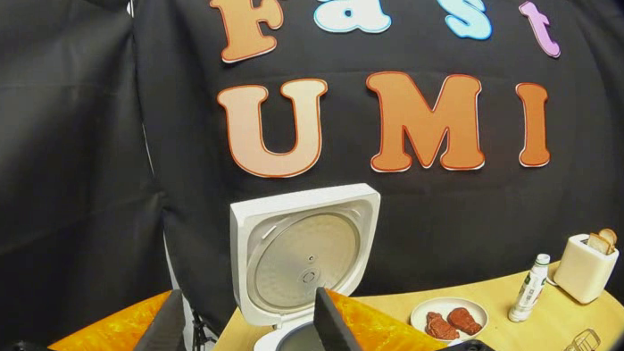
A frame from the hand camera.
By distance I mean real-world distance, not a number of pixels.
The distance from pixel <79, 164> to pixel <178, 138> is 0.344 m.
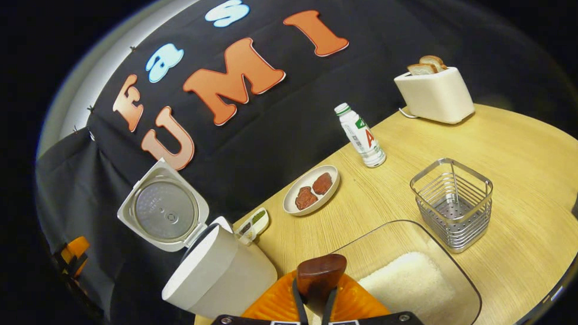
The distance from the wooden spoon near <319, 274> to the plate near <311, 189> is 0.496 m.
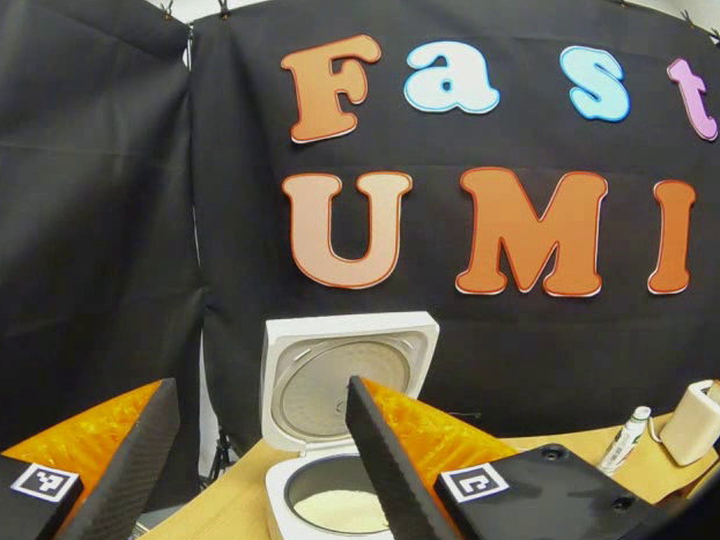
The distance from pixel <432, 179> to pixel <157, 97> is 0.783 m.
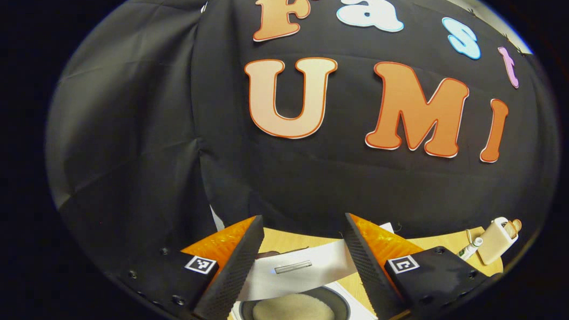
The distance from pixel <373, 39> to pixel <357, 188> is 0.558 m.
